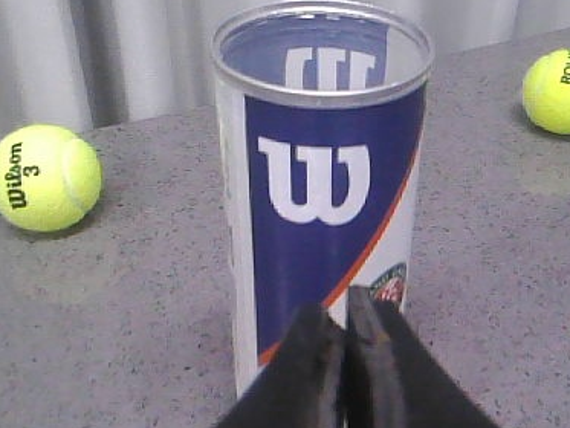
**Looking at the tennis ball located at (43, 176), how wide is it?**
Best guess: 6.6 cm.

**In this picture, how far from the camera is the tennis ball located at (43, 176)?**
Looks like 45.0 cm.

